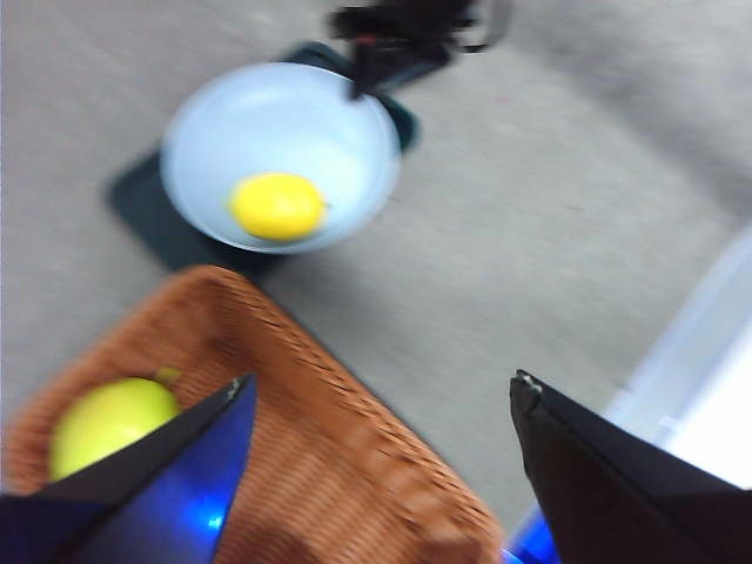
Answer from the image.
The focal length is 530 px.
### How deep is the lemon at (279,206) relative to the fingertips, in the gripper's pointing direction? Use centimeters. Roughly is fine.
32 cm

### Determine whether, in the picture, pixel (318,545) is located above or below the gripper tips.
below

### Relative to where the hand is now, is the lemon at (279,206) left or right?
left

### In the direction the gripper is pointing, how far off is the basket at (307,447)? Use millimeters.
232 mm

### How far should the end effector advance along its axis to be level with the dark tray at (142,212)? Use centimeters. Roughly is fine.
38 cm

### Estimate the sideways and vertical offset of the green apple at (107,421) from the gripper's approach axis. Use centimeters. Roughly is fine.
left by 18 cm; down by 13 cm

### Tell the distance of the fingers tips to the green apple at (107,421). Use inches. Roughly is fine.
11 in

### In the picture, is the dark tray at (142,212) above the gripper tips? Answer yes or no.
yes

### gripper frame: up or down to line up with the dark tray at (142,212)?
down

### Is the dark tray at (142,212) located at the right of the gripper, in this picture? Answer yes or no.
no

